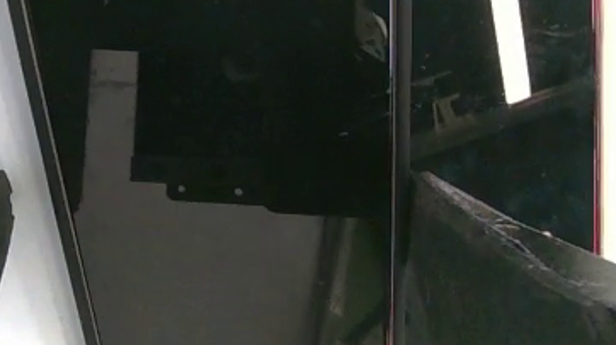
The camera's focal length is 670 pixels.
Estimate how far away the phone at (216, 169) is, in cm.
14.4
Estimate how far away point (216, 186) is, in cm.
14.5
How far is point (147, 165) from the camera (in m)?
0.14
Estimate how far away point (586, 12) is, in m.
0.15
